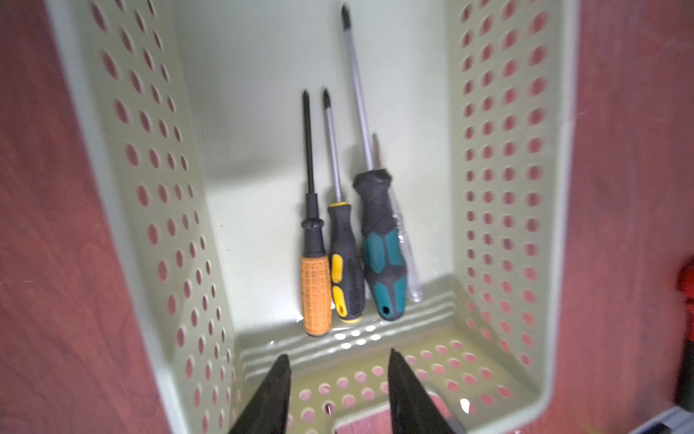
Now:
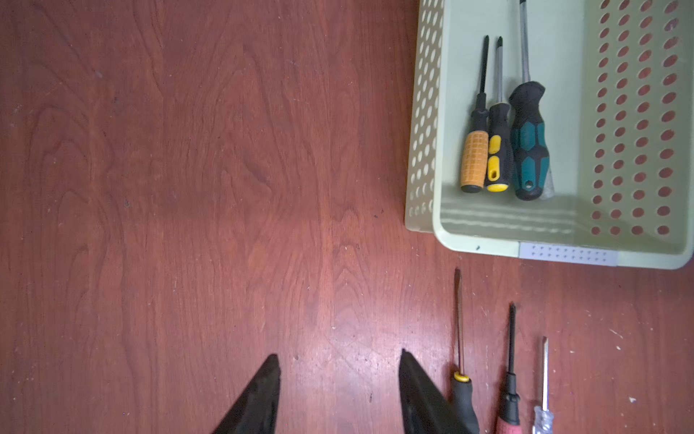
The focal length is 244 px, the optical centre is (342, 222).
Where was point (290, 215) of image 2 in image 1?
out of view
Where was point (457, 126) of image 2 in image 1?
[286, 238]
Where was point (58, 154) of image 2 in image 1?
out of view
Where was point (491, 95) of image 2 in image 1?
[327, 183]
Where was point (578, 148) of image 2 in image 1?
[451, 216]
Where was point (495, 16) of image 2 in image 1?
[309, 54]
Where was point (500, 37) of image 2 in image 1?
[325, 89]
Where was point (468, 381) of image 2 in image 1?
out of view
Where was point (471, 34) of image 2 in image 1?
[278, 96]
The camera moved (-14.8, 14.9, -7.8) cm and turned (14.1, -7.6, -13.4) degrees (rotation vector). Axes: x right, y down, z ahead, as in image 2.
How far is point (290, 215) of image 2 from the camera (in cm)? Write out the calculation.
In image 1: out of view, so can't triangulate
Depth ≈ 24.3 cm
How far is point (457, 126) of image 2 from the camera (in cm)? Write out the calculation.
In image 1: (286, 238)
Lens distortion: small
Corrected for the turn = (286, 238) rotated by (-14.1, 7.6, 13.4) degrees = (308, 289)
Disparity in y = 289 - 126 = 163 px
Pixels from centre = 289 - 222 = 67 px
Depth = (focal length × move down - pixels from centre × move ahead) / disparity = (244 × 14.9 - 67 × (-7.8)) / 163 = (3635.6 - (-522.6)) / 163 = 4158.2 / 163 = 25.5 cm
